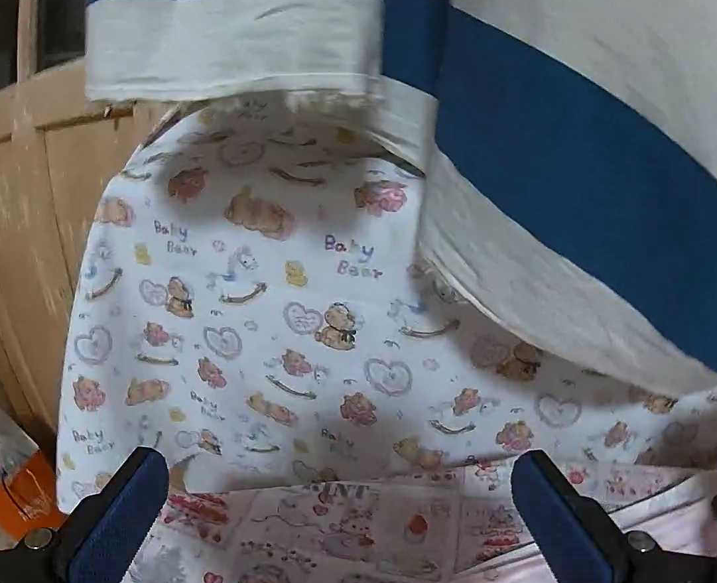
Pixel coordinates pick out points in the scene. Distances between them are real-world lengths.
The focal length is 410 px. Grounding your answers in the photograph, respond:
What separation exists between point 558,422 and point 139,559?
284 mm

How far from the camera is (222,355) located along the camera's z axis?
0.311 metres

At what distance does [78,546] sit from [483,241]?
172 mm

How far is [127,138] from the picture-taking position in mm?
433

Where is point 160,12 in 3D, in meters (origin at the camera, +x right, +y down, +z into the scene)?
(-0.078, -0.118, 0.125)

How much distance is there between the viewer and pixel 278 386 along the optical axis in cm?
31.0

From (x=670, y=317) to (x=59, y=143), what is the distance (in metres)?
0.697

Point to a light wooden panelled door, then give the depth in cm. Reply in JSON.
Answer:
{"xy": [7, 169], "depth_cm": 50.1}

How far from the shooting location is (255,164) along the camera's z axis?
252 millimetres

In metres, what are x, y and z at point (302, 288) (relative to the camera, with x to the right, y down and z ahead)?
(-0.037, -0.002, 0.268)

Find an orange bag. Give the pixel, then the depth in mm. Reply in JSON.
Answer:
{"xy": [20, 494], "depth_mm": 577}

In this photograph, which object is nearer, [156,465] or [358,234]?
[156,465]

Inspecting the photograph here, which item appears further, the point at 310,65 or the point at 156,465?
the point at 310,65

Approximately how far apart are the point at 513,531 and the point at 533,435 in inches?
3.70

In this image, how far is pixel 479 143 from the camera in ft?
0.507

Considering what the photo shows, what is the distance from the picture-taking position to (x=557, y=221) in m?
0.143

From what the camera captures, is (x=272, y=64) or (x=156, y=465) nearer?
(x=156, y=465)

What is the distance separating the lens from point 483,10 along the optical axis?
0.419 ft

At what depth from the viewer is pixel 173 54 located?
13.2 centimetres
